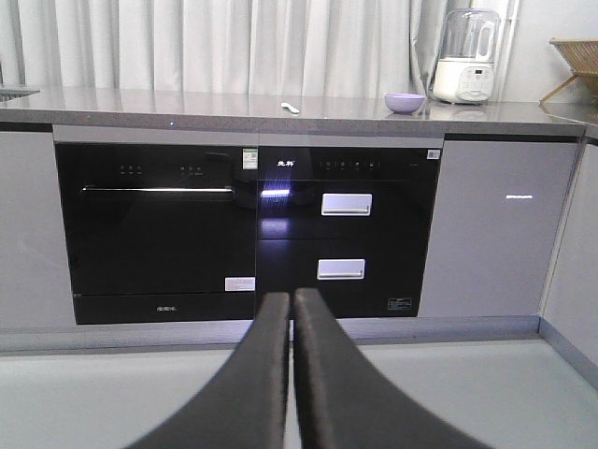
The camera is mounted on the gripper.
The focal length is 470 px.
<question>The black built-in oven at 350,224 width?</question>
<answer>Just about 0.576 metres.</answer>
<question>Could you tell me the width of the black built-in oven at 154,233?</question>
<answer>0.576 metres or so.</answer>
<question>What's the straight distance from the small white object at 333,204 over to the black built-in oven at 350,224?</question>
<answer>Best guess: 0.098 metres.</answer>
